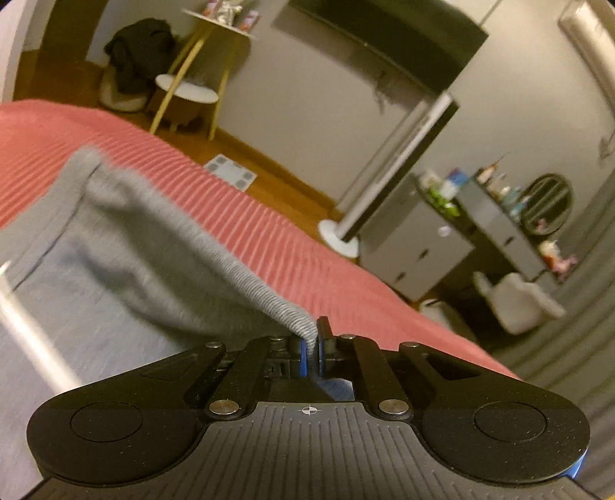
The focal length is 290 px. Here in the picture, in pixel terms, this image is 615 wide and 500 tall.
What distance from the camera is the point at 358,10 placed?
1076mm

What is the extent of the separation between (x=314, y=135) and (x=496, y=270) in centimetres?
132.4

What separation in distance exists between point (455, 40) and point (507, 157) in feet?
2.430

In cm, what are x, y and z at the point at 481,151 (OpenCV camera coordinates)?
(97.3, -58.8, 135.2)

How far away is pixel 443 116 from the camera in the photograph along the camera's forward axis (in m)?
1.154

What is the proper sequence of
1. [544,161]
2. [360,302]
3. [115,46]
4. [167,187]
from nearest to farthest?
[167,187] < [360,302] < [115,46] < [544,161]

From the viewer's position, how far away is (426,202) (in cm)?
124.1

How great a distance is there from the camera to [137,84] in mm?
1207

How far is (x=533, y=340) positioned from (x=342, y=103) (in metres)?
1.802

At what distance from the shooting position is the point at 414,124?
142.1 centimetres

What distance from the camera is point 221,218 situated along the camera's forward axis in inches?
14.76

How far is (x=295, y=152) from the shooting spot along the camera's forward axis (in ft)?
5.470

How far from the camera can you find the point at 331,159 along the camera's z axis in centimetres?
166.1

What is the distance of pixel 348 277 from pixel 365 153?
1.344 m

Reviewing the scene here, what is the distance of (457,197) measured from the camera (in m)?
1.457

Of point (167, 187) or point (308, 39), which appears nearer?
point (167, 187)

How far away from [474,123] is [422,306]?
1.121 metres

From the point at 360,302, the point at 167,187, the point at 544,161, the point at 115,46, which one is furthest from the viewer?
the point at 544,161

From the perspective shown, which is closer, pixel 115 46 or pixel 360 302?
pixel 360 302

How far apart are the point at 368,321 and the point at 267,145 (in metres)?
1.512

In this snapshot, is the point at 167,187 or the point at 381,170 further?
the point at 381,170

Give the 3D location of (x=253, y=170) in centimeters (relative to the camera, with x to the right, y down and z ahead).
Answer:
(-34.6, -50.8, 165.1)

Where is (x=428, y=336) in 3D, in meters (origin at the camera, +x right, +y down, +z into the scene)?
(0.215, 0.150, 0.477)
